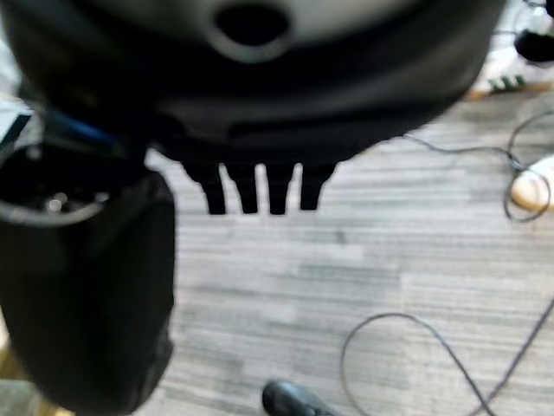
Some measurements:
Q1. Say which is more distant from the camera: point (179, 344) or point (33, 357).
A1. Point (179, 344).

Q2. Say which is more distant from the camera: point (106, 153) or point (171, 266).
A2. Point (171, 266).

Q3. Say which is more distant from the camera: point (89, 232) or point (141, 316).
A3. Point (141, 316).

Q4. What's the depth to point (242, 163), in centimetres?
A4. 7.2 centimetres.

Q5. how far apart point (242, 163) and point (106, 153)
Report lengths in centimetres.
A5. 3.3 centimetres.

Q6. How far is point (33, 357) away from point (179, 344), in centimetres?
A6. 56.8 centimetres.

